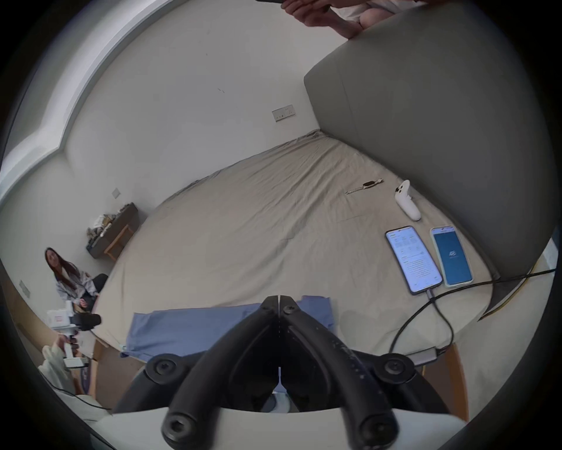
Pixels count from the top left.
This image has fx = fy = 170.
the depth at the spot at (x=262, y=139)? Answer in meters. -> 1.298 meters
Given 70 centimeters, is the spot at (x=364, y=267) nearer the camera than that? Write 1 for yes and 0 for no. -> 1
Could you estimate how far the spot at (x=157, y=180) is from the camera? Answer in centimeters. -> 141.4 centimeters
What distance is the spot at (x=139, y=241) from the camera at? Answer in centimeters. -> 102.2 centimeters
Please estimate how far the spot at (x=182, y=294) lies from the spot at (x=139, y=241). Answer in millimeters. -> 1024 millimeters
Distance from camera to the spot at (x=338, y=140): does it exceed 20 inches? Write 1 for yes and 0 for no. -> 1
